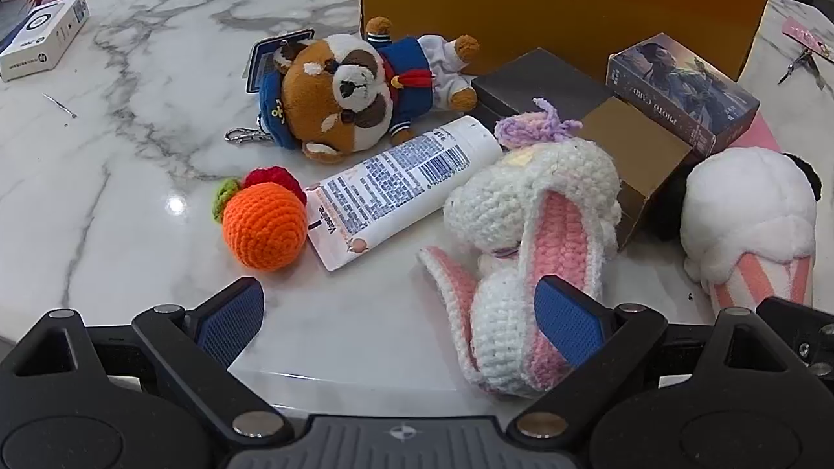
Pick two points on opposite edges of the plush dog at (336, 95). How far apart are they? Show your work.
True size ≈ 13.3 cm
Endpoints: (260, 117), (474, 56)
Size in pixels = √((474 − 260)² + (117 − 56)²) = 223 px
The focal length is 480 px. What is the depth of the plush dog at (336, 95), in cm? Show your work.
Depth = focal length × true size / size in pixels = 480 × 13.3 / 223 = 28.6 cm
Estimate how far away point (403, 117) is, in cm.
29.5
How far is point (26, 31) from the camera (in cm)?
39.0
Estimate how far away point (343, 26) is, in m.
0.354
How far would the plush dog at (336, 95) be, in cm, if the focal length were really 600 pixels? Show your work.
Depth = focal length × true size / size in pixels = 600 × 13.3 / 223 = 35.8 cm
